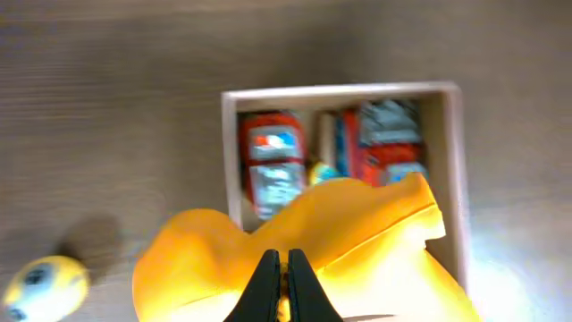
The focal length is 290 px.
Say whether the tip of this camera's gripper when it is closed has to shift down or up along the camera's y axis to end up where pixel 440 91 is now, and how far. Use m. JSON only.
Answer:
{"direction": "up", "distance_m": 0.094}

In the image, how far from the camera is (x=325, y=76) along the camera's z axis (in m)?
0.33

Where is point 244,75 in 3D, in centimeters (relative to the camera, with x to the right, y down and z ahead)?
(-4.7, -9.5, 32.2)

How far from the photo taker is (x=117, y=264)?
30.5cm

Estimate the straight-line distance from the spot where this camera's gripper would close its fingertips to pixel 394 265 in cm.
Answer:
3.7

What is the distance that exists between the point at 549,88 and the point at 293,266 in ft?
1.46

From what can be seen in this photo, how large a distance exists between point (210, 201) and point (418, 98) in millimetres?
236

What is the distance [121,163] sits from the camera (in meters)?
0.31

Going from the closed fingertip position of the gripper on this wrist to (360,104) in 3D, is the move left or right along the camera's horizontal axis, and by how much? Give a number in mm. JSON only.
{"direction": "right", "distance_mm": 71}

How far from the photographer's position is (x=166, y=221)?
31.2cm

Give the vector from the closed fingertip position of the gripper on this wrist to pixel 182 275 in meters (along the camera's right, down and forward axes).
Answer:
(-0.040, 0.012, 0.020)

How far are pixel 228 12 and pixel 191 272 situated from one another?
29.6cm

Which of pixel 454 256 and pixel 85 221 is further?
pixel 85 221

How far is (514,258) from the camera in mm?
349

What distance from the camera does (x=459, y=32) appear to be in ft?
1.14

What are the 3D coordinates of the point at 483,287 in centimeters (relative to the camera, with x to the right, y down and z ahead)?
(23.6, 15.1, 34.5)

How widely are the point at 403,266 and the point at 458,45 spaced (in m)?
0.35

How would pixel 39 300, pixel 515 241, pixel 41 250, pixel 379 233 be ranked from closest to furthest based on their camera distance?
pixel 379 233, pixel 39 300, pixel 41 250, pixel 515 241

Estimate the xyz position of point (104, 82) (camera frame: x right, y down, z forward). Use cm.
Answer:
(-19.5, -8.4, 30.8)

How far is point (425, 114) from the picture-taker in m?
0.27

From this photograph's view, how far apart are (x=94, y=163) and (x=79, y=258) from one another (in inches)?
4.00

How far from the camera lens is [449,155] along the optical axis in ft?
0.81

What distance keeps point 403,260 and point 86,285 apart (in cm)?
31.3

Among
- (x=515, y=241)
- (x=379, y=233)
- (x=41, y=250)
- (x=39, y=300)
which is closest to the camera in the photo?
(x=379, y=233)

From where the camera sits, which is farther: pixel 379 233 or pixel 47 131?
pixel 47 131

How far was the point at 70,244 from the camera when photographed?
30.1 centimetres
